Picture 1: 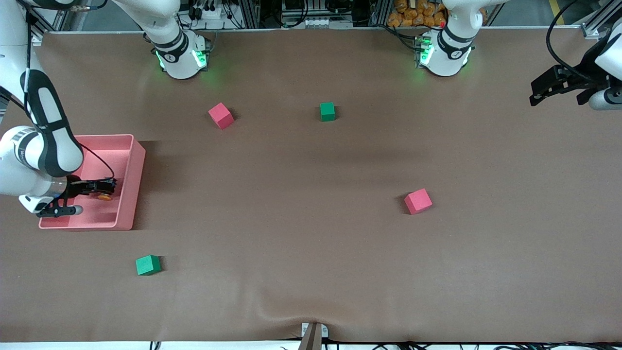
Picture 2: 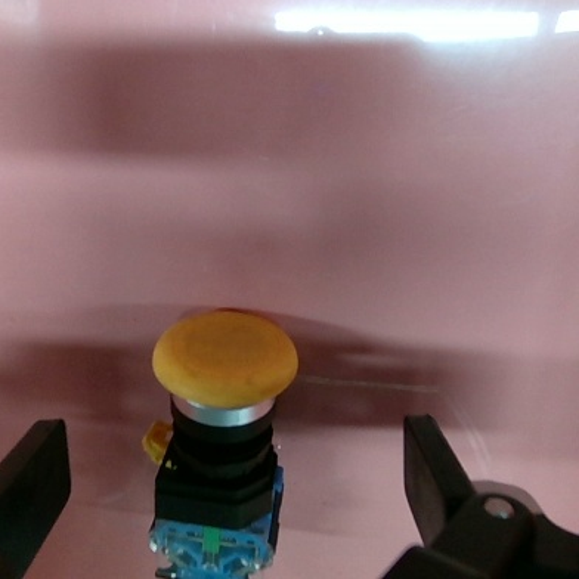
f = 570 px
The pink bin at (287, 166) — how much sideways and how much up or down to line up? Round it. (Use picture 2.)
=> 1 cm right, 8 cm up
